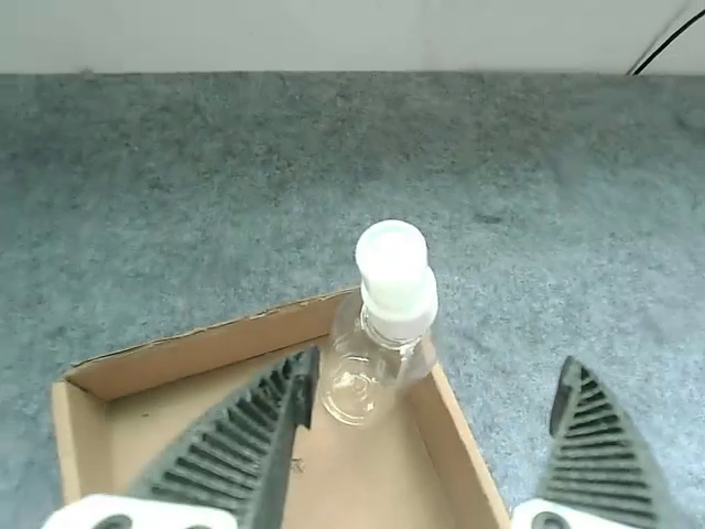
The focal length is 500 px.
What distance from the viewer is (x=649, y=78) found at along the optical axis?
410 mm

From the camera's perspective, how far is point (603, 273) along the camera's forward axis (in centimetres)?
31.3

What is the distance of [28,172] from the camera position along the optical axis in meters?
0.288

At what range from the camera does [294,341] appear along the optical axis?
0.256 metres

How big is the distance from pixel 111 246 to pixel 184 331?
2.59 inches

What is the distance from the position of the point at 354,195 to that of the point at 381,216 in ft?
0.074

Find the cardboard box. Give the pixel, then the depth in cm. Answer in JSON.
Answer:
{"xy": [198, 352], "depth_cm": 22.8}

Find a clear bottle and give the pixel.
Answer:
(369, 370)

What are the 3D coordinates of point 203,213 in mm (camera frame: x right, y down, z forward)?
(-95, -30, 292)

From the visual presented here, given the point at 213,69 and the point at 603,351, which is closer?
the point at 603,351

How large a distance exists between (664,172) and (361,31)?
0.786 ft

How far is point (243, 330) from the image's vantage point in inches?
8.94

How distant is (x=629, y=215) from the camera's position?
0.339 m

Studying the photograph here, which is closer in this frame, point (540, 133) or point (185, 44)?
point (185, 44)

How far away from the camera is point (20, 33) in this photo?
0.296 m

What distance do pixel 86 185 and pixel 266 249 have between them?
11.1cm

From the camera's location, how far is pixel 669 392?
281mm

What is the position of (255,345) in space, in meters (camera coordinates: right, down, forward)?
(-0.054, 0.039, 0.243)

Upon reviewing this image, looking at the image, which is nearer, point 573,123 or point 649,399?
point 649,399
